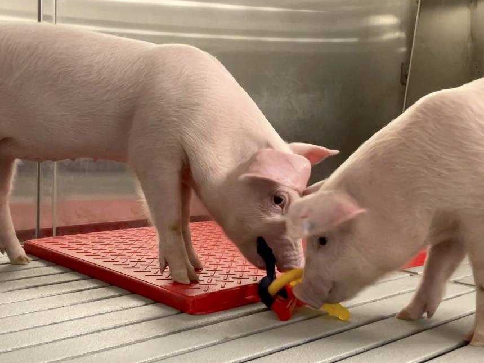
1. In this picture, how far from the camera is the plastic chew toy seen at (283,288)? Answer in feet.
4.9 ft.
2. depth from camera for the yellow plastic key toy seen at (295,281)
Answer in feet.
4.9 ft.
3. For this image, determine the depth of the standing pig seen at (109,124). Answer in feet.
5.4 ft.
